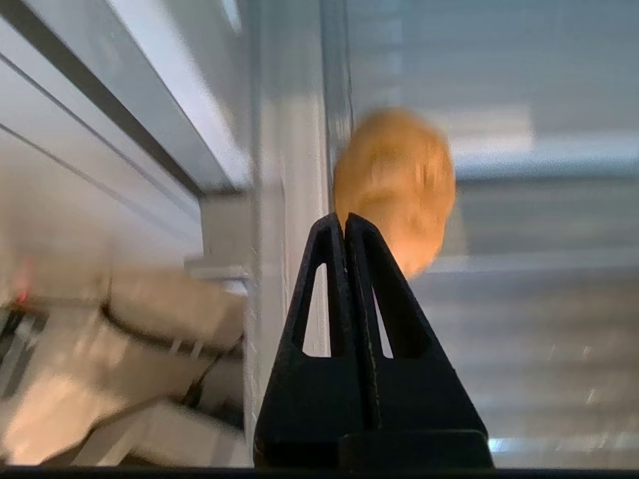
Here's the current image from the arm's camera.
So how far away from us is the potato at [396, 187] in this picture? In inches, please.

8.3 in

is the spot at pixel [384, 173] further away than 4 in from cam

yes

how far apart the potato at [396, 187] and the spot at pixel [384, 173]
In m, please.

0.009 m

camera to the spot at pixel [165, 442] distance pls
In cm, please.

79.1 cm

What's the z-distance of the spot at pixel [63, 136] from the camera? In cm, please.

33.3 cm

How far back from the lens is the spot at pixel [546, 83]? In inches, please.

12.2 in

